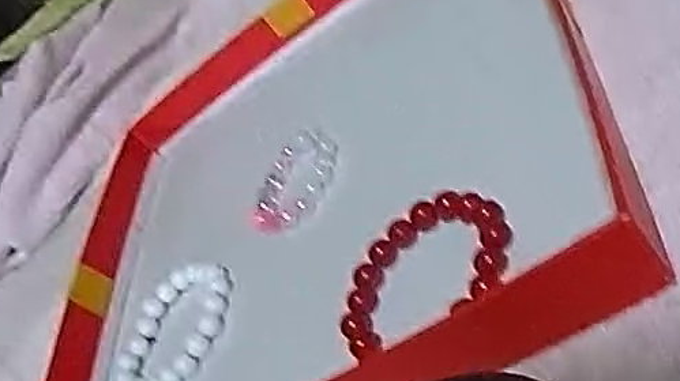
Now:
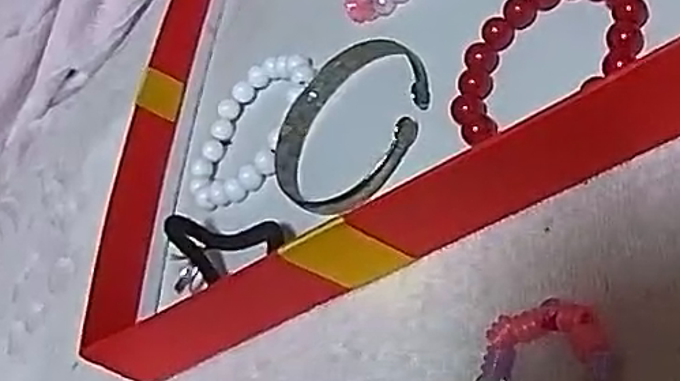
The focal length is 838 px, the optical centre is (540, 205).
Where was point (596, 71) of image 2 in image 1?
[464, 293]
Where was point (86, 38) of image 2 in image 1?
[26, 218]
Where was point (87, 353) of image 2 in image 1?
out of view
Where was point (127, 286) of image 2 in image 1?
out of view
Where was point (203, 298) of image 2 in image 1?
out of view
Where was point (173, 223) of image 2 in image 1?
out of view
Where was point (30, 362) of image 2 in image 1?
out of view
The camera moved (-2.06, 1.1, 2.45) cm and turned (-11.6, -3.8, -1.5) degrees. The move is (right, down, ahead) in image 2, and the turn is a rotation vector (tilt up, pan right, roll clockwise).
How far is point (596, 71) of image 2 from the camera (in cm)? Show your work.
Same point in image 1: (464, 293)
Lens distortion: small
With the camera's turn undone = (464, 293) rotated by (11.6, 3.8, 1.5) degrees = (520, 121)
Parallax in x = 520 - 596 = -76 px
Pixels from centre = 520 - 540 = -20 px
Depth = (focal length * move right - pixels from centre * move ahead) / parallax = (838 * (-2.06) - (-20) * 2.45) / (-76) = (-1726.28 - (-49)) / (-76) = -1677.28 / (-76) = 22.1 cm
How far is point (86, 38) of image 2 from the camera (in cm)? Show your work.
Same point in image 1: (26, 218)
Lens distortion: too large to triangulate
Estimated depth ≈ 58.8 cm
